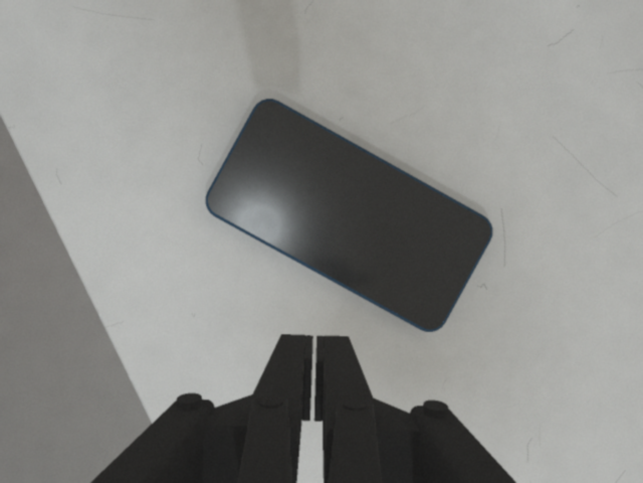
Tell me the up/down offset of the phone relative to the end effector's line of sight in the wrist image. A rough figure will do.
Up by 5 centimetres.
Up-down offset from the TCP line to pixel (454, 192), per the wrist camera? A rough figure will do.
Up by 6 centimetres.
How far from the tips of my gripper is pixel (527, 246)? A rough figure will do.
Roughly 18 centimetres.
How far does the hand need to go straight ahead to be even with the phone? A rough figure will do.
Roughly 11 centimetres.
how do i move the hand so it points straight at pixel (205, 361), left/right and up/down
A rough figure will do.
Left by 7 centimetres / down by 4 centimetres.
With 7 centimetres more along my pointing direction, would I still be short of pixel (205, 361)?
Yes.
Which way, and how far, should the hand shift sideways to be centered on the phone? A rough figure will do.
Right by 2 centimetres.
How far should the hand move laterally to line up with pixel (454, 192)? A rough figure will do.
Right by 8 centimetres.
